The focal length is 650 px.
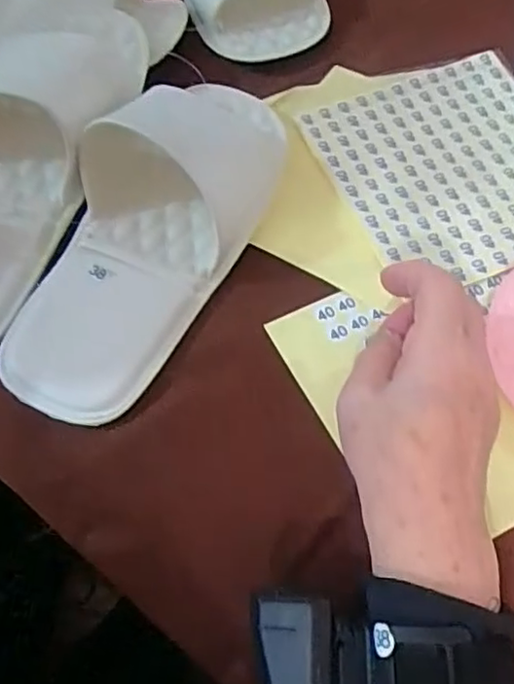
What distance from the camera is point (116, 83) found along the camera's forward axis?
433 millimetres

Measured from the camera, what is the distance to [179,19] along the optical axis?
0.507m

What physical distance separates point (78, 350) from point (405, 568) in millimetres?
208

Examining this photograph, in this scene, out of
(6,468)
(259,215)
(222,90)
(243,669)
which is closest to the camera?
(243,669)

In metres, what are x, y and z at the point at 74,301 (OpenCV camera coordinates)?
(-0.107, -0.024, 0.378)

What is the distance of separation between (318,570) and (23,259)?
0.248 meters

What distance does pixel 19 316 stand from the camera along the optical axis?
37.3cm

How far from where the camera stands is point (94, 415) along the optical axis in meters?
0.340

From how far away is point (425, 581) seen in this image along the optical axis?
252 mm

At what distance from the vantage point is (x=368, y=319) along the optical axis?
14.97 inches

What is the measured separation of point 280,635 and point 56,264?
9.68 inches

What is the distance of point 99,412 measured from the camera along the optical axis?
0.341 m

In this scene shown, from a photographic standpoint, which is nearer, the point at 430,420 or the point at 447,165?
the point at 430,420

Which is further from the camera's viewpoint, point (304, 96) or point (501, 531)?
point (304, 96)

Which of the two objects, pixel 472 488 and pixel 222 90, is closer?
pixel 472 488

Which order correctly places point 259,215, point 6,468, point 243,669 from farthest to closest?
point 259,215 → point 6,468 → point 243,669

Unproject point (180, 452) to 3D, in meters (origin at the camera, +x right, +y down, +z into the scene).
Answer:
(-0.040, 0.058, 0.335)

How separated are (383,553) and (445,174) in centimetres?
26.5

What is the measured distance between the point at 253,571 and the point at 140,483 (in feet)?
0.234

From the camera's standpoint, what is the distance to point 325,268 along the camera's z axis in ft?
1.289

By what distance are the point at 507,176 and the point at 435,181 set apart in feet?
0.154

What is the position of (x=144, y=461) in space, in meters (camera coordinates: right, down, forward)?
(-0.058, 0.062, 0.331)

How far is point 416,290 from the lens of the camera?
1.025ft
